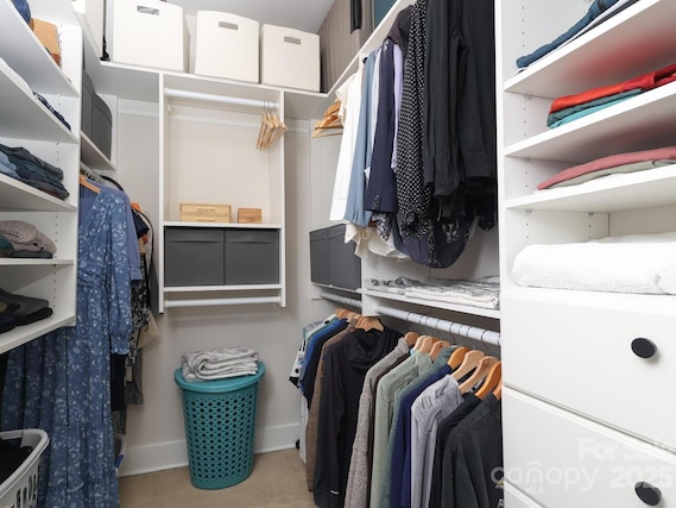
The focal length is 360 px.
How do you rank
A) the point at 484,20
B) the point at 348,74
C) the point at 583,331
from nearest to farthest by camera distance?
the point at 583,331
the point at 484,20
the point at 348,74

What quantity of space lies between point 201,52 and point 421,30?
1.22 meters

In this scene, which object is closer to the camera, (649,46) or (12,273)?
(649,46)

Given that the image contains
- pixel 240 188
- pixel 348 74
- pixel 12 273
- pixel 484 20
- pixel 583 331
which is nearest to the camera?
pixel 583 331

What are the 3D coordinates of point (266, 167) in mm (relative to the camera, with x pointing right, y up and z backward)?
(-459, 553, -2287)

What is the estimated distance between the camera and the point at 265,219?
2259 mm

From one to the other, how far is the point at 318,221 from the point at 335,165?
0.39m

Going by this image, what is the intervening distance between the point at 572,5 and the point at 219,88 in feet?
5.22

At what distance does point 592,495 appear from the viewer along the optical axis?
26.4 inches

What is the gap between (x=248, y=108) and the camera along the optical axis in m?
2.16

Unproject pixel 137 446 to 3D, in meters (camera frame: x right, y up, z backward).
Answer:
(-1.14, -1.09, -2.00)

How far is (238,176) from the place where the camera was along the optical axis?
221cm

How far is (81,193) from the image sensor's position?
145 centimetres

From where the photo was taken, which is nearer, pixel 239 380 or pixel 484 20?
pixel 484 20

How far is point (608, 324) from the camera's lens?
25.6 inches

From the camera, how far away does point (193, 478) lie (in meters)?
1.88

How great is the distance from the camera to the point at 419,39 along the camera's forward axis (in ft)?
3.72

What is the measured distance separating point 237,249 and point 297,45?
3.88ft

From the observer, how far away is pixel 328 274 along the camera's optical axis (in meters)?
2.02

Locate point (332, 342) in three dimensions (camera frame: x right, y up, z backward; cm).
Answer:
(-3, -38, -156)

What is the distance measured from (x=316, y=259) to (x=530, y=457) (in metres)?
1.57

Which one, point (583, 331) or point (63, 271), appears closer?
point (583, 331)

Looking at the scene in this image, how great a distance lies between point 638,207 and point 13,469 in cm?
184
